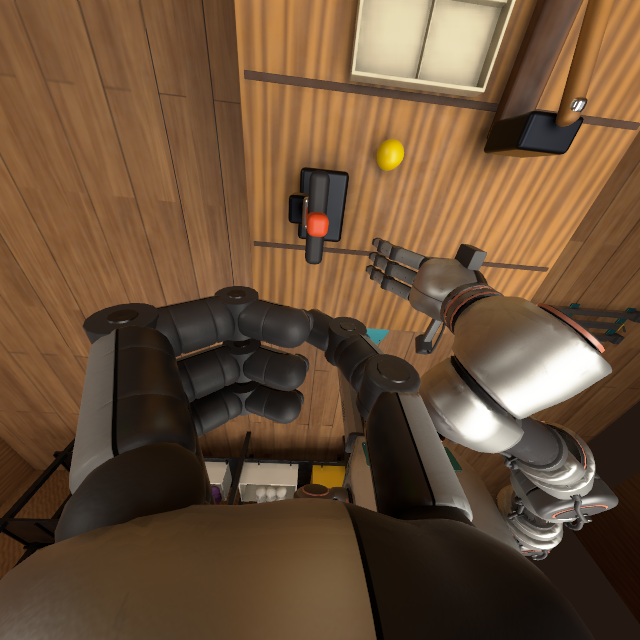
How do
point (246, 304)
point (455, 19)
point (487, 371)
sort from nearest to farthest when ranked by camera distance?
point (246, 304) < point (487, 371) < point (455, 19)

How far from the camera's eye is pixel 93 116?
109.4 cm

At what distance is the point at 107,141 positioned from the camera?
1144 millimetres

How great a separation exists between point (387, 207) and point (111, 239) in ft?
5.397

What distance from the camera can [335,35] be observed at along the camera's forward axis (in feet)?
1.312

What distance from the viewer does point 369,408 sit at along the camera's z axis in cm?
9.3

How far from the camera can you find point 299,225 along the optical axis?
51.7 centimetres

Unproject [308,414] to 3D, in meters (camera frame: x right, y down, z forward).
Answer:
(-0.112, 0.924, 2.288)

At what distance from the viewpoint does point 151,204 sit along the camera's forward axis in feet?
4.241

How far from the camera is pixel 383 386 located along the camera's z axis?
0.085 metres

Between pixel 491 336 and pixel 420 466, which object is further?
pixel 491 336

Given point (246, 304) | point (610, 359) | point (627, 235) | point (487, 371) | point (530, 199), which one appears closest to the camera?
point (246, 304)

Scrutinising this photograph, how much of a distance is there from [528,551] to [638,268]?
207.8 centimetres

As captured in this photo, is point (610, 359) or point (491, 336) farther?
point (610, 359)

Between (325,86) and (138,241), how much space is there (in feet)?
4.789

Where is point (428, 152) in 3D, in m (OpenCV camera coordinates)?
(0.227, -0.350, 0.489)

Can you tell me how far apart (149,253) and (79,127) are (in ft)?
2.001

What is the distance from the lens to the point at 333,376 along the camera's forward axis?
201.7cm

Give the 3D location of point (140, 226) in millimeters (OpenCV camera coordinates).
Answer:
(-1038, -541, 1352)

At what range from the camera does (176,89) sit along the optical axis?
1.049m

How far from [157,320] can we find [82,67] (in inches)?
68.38

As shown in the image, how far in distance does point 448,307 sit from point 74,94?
1.787 m

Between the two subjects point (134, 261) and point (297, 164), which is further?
point (134, 261)
